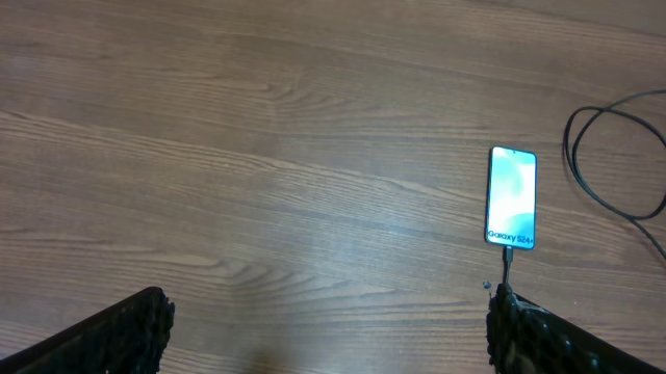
Q: Is the phone at (512,169) small enough across to fit a 4 cm opening?
1: Yes
2: No
A: 2
Q: Figure out the length of the phone at (512,169).
1: 16 cm
2: 11 cm
3: 8 cm
A: 1
